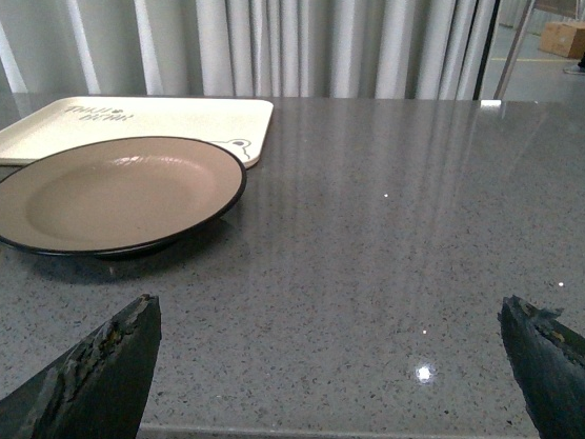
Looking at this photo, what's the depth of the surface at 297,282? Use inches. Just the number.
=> 13.3
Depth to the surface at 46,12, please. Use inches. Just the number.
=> 30.2
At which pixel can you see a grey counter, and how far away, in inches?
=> 392,271, 13.8 inches
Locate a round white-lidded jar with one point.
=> No round white-lidded jar in this image.
